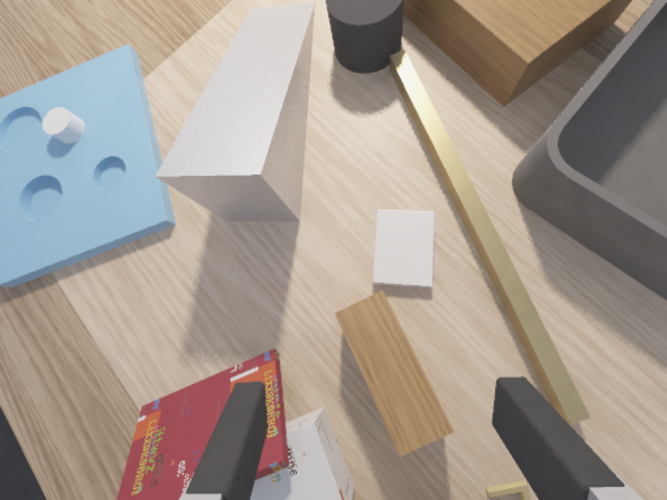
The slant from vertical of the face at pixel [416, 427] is 90 deg.
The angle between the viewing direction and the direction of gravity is 14 deg.
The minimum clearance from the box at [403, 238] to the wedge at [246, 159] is 2.3 in.
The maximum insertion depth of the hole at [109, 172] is 0.3 in.
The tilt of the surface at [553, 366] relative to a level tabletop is 0 deg.
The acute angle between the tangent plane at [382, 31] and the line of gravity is 0 deg.
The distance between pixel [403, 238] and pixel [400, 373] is 3.5 in.
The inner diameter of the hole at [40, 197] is 1.6 in.
